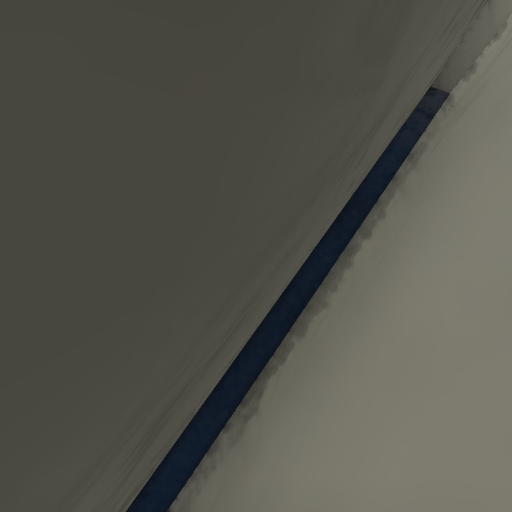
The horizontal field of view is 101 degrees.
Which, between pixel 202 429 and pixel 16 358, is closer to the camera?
pixel 16 358

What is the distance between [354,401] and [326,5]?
27.5 centimetres

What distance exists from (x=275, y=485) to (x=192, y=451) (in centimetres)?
120.0

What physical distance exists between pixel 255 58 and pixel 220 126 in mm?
25

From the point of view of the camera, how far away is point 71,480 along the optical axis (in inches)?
6.44

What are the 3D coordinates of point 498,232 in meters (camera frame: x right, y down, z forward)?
(0.195, -0.019, 0.170)

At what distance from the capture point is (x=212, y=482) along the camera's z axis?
52.9 centimetres

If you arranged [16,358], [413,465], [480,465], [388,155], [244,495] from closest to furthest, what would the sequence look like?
[16,358] < [480,465] < [413,465] < [244,495] < [388,155]

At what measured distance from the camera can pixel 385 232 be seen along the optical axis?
0.558m

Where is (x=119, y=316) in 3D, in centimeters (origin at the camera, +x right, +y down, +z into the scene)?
(-6.1, 2.7, 9.4)

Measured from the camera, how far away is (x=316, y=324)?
0.612 metres

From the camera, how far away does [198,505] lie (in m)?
0.508

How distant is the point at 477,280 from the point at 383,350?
0.331 feet

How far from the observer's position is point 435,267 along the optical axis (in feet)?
0.729

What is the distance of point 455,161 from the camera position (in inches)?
15.62

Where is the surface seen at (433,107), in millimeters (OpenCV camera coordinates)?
(1406, -1177, 1670)

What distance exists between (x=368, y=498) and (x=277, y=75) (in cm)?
23.0

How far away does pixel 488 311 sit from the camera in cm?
13.3

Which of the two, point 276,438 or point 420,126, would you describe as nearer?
point 276,438

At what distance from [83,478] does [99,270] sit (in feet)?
0.800

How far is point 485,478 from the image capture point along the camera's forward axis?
0.281 feet

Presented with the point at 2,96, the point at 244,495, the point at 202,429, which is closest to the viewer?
the point at 2,96

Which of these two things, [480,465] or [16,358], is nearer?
[16,358]
